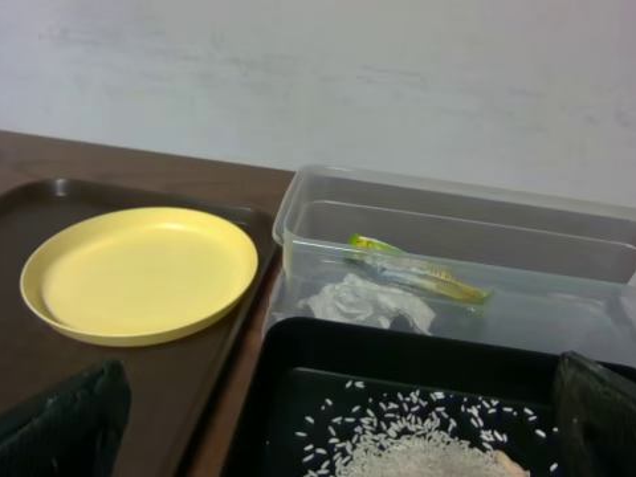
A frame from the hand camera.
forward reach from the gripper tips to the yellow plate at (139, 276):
25.4 cm
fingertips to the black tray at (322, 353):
21.5 cm
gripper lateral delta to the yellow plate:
left: 17.0 cm
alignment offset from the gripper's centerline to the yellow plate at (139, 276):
left: 17.0 cm, then down: 11.6 cm
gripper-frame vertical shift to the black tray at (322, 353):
down: 13.0 cm
